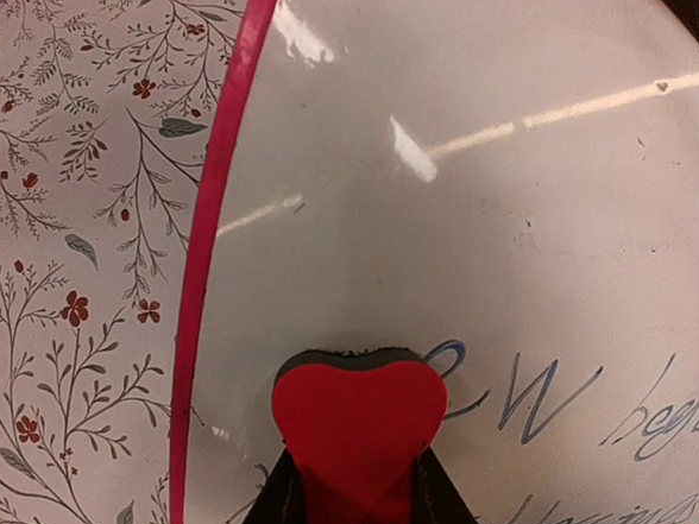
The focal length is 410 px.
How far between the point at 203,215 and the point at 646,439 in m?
0.174

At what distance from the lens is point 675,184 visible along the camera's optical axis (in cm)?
8.3

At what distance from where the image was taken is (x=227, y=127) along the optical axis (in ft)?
0.256

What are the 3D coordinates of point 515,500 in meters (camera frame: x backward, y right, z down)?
(-0.129, 0.064, 0.092)

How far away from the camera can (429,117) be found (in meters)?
0.079

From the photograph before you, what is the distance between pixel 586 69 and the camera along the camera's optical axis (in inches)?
2.89

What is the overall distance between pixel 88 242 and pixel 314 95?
0.200m

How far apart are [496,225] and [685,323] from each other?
83mm

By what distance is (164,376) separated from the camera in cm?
19.7

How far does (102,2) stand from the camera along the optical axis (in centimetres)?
27.1

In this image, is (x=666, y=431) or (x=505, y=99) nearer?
(x=505, y=99)

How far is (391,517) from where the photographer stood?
63mm

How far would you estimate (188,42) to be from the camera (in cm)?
27.6

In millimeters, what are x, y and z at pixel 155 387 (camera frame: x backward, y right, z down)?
(-194, -104, 68)

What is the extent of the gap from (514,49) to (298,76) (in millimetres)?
46

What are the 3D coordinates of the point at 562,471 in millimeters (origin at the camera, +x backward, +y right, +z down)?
(-123, 79, 79)

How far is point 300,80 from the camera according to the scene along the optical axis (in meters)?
0.075

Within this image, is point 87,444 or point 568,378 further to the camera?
point 87,444

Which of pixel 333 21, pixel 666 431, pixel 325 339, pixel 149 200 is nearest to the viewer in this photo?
pixel 333 21

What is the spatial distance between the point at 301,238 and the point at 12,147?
26.9 cm

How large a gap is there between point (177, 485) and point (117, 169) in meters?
0.196

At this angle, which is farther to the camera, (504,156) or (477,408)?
(477,408)

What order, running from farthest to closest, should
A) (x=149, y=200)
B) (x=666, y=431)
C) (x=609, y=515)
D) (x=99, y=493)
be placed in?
(x=149, y=200)
(x=99, y=493)
(x=609, y=515)
(x=666, y=431)
